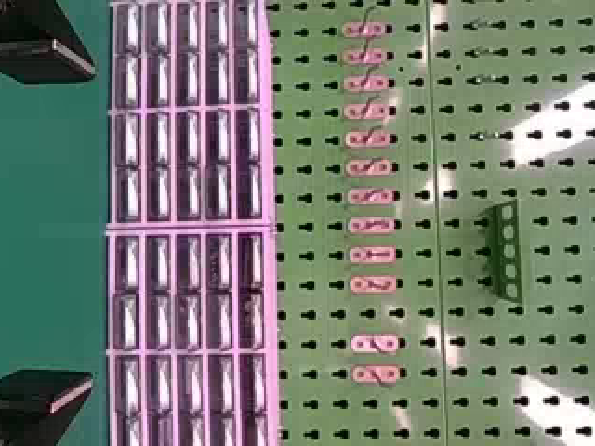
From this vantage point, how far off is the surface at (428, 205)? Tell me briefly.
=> Roughly 0.686 m from the viewpoint.
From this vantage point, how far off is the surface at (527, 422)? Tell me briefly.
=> Somewhere near 0.657 m.
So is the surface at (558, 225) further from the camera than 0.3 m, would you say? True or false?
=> True
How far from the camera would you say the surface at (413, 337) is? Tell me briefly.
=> The surface at (413, 337) sits about 0.669 m away.
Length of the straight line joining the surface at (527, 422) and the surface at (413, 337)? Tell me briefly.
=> About 0.228 m, straight-line.
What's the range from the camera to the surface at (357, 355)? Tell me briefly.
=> Estimated at 0.668 m.
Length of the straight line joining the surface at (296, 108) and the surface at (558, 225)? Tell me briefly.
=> Estimated: 0.486 m.
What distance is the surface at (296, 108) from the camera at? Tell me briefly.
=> Roughly 0.706 m from the viewpoint.
